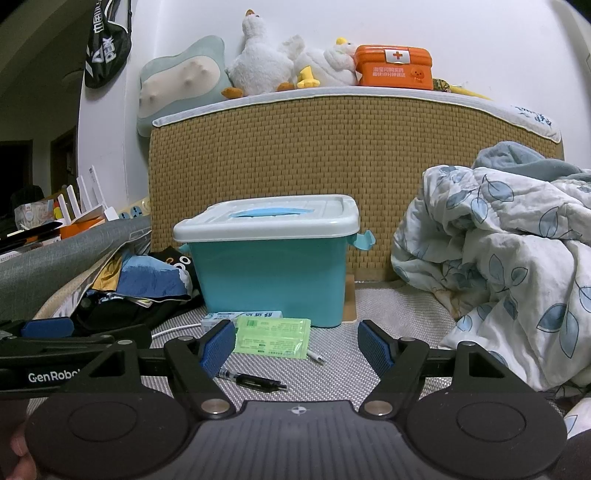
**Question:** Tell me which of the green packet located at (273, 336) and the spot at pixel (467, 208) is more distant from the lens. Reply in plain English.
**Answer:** Ranking the green packet located at (273, 336) and the spot at pixel (467, 208) by depth, the farther comes out as the green packet located at (273, 336).

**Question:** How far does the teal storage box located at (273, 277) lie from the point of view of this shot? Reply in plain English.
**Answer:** The depth at the teal storage box located at (273, 277) is 37.6 cm.

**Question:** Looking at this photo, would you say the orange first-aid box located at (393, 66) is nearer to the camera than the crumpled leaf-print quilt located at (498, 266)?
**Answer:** No.

